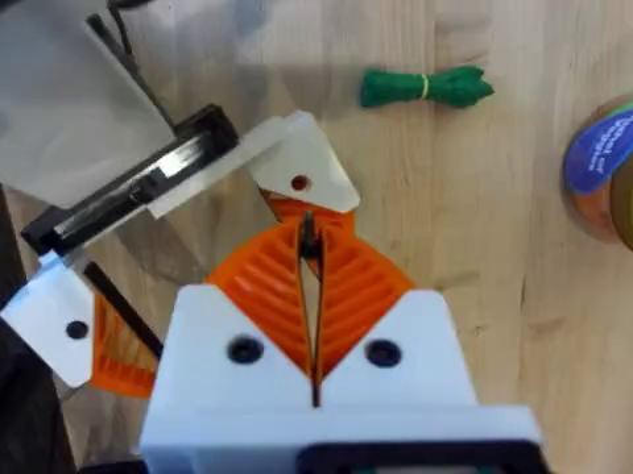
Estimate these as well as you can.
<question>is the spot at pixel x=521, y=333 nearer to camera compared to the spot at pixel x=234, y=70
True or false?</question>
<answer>False.</answer>
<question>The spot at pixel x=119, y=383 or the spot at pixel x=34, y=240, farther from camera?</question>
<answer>That's the spot at pixel x=119, y=383.</answer>
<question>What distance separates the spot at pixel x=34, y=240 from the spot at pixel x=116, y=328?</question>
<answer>About 2.6 inches, straight-line.</answer>
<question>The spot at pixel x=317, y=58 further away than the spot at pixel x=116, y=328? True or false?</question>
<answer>True.</answer>
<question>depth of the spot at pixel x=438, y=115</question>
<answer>Close to 16.3 inches.</answer>
